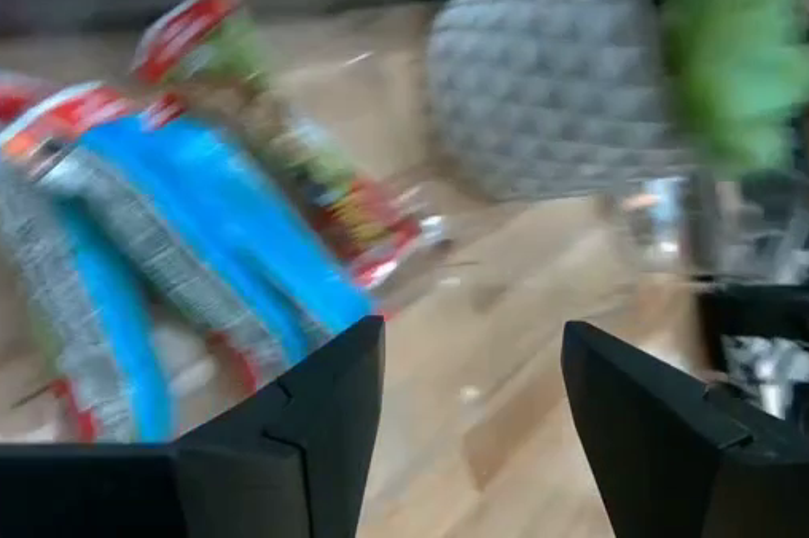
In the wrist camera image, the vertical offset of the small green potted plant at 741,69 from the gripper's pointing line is 5.6 centimeters up.
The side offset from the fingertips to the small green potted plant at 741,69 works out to 10.6 centimeters right.
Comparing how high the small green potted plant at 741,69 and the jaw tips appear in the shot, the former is higher.
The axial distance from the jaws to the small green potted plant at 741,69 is 11.3 centimeters.
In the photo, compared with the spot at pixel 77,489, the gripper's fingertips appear higher.
